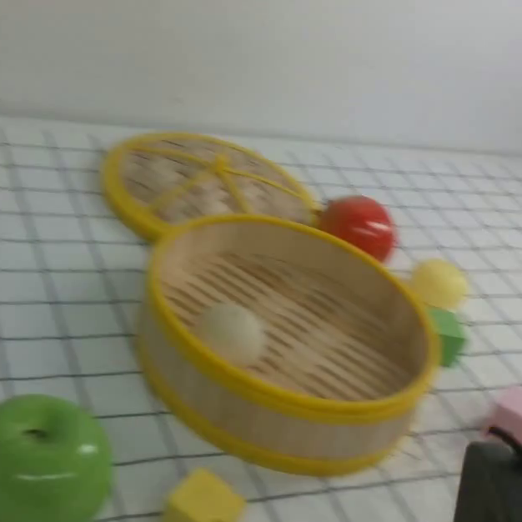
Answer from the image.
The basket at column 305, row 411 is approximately 198 millimetres in width.
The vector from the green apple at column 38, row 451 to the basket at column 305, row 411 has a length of 169 millimetres.
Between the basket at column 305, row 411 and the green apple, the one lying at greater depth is the basket.
